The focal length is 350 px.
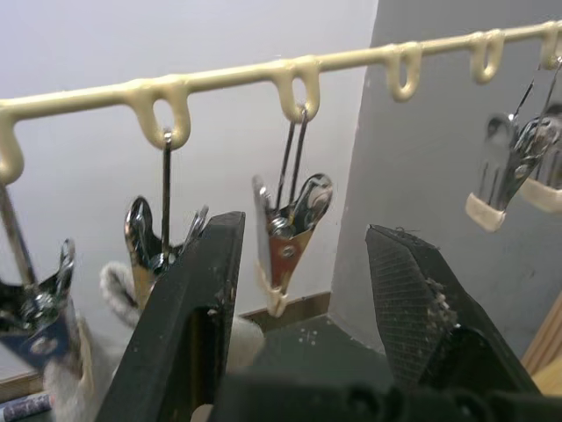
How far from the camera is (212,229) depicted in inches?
3.33

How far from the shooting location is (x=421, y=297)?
0.072 metres

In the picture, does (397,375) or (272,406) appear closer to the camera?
(272,406)

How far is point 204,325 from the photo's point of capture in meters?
0.064

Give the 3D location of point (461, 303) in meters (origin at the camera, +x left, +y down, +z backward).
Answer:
(-0.035, 0.018, -0.067)

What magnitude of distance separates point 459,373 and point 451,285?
0.017 m

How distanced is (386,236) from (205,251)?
0.049m

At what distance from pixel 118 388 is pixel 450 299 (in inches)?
2.37

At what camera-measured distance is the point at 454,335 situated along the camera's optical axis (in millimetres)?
63

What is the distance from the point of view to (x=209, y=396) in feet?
0.225

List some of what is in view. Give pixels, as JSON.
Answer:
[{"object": "clip hanger", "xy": [290, 74]}]

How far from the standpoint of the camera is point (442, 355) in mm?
65

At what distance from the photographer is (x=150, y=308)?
2.50 inches

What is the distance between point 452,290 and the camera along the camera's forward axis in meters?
0.070

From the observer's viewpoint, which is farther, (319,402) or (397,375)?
(397,375)

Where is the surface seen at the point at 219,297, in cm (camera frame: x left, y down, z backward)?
(1.2, 1.6, -6.4)
